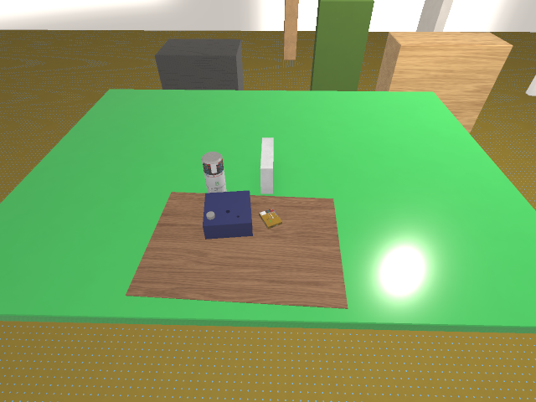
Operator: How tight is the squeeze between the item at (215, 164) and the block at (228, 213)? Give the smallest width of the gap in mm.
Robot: 14 mm.
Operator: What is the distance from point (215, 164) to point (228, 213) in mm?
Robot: 130 mm.
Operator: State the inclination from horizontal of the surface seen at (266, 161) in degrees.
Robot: 0°.
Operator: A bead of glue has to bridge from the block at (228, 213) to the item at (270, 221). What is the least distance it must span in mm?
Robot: 20 mm.
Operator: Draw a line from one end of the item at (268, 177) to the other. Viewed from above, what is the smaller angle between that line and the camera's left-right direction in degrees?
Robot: 89°.
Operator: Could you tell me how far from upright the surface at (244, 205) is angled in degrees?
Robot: 90°.
